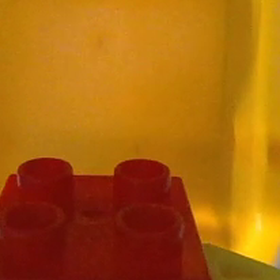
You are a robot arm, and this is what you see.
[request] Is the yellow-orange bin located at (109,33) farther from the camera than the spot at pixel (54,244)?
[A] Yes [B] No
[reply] [A]
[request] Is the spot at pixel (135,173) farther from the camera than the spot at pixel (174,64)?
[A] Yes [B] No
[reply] [B]
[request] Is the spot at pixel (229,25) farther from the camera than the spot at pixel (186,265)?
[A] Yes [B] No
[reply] [A]
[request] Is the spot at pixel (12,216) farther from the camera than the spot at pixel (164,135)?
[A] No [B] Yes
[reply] [A]
